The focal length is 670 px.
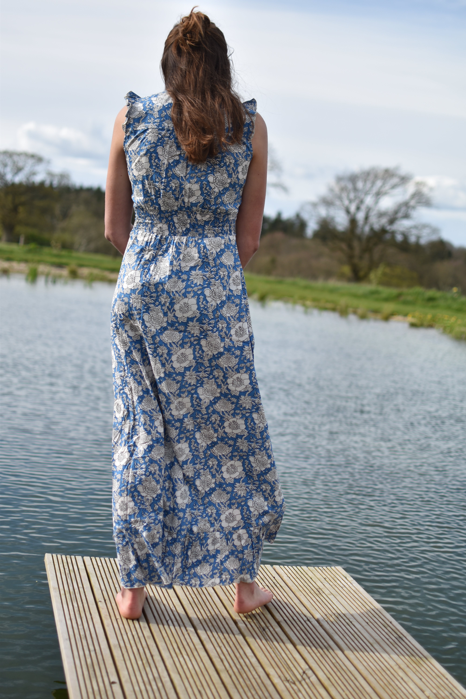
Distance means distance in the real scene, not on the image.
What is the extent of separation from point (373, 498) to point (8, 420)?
2.26 meters

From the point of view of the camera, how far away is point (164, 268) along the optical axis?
1.89 metres

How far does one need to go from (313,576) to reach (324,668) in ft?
1.95

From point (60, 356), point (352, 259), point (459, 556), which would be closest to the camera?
point (459, 556)

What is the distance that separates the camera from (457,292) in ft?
70.3

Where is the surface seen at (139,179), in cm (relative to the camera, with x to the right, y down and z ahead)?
(-27, -48, 191)

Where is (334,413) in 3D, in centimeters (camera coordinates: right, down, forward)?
(83, 52, 551)

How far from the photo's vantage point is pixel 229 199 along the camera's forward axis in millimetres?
1950

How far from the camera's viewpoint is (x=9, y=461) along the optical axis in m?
3.46

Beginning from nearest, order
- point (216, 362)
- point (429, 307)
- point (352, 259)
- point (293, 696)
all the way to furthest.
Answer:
point (293, 696)
point (216, 362)
point (429, 307)
point (352, 259)

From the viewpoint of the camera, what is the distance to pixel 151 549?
1.86 m

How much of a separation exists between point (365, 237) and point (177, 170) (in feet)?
97.0

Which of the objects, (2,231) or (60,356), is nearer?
(60,356)

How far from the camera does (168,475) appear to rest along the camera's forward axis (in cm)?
192

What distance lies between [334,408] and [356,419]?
0.32m

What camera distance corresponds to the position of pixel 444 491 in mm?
3846

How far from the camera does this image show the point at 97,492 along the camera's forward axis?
128 inches

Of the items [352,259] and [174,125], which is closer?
[174,125]

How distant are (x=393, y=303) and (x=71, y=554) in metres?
18.8

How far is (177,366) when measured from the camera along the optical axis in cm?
190

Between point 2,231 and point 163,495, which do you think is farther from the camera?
point 2,231

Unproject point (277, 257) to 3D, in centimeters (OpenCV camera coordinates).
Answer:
(204, -423, 3075)

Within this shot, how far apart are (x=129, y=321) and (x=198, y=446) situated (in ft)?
1.33
